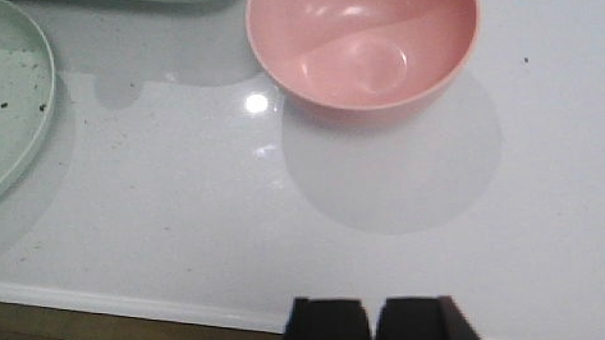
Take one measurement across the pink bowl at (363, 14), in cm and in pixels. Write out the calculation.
True span ≈ 13.2 cm
Edges: (247, 18), (477, 18)
Apparent span = 477 - 247 = 230 px
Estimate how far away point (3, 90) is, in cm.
40.3
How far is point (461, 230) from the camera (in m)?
0.362
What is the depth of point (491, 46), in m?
0.421
